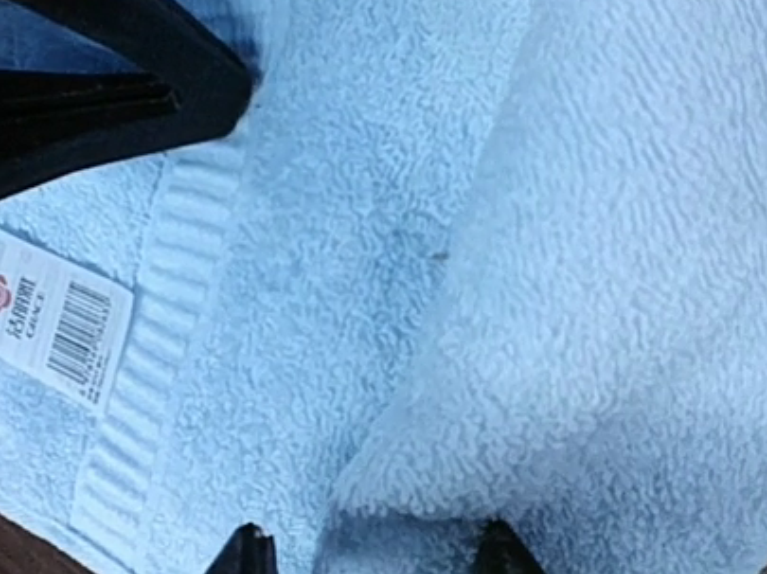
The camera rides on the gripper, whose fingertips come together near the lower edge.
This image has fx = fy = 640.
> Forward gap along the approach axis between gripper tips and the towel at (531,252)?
About 1.2 centimetres.
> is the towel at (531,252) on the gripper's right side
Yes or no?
Yes.
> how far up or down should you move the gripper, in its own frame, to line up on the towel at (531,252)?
4.8 centimetres up.
